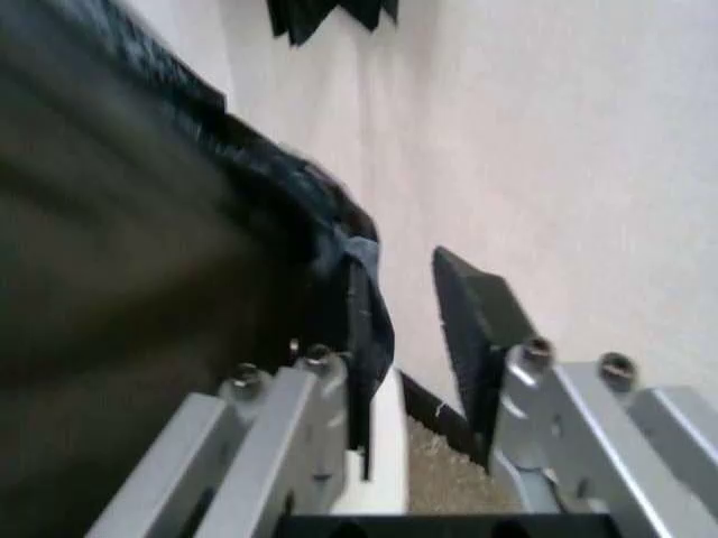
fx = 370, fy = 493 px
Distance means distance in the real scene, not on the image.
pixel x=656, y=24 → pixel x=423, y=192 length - 19.2 cm
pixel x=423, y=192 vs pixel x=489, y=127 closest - pixel x=489, y=127
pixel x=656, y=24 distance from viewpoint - 21.3 cm
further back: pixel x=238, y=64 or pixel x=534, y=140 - pixel x=238, y=64
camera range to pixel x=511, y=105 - 27.9 cm
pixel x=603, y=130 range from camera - 25.1 cm
